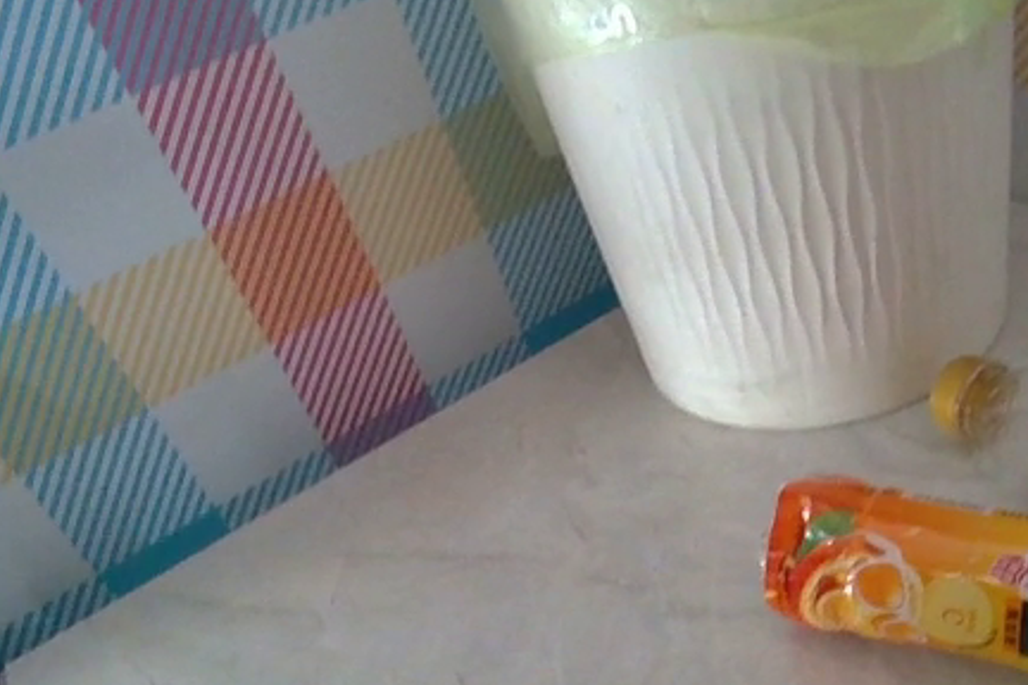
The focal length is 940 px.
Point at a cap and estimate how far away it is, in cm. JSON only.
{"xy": [969, 386], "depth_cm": 43.6}
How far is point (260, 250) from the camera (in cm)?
60.9
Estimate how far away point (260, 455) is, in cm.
66.1
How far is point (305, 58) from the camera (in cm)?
58.1
